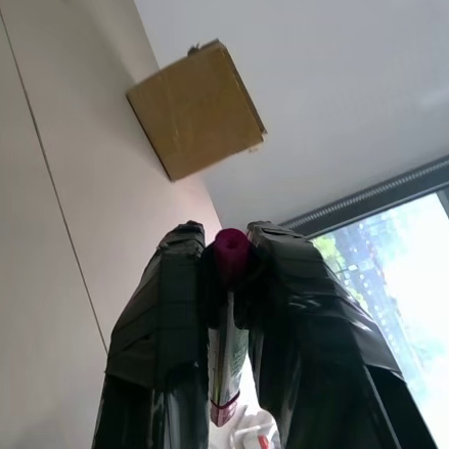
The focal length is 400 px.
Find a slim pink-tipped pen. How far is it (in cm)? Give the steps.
Pixel: (229, 255)
Edges: (228, 228), (237, 282)
Span in the image = √((237 − 228)² + (282 − 228)²) = 55 px
Physical span ≈ 1.1 cm
Distance from the camera = focal length × physical span / span in the image = 400 × 1.1 / 55 = 8.0 cm
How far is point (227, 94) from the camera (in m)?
0.486
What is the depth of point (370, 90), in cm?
87.1
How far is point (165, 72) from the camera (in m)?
0.499
